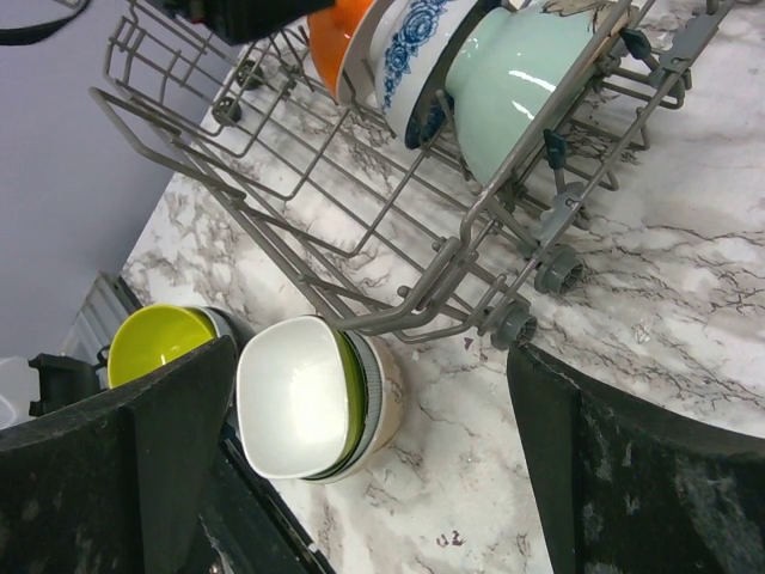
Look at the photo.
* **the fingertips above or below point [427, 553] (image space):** Above
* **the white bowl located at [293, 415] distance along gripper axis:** 7 cm
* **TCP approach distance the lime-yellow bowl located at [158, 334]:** 16 cm
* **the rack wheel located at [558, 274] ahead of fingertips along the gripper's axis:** 12 cm
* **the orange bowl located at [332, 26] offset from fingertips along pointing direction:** 28 cm
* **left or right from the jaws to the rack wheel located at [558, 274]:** Right
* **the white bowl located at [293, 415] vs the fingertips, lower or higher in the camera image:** Lower
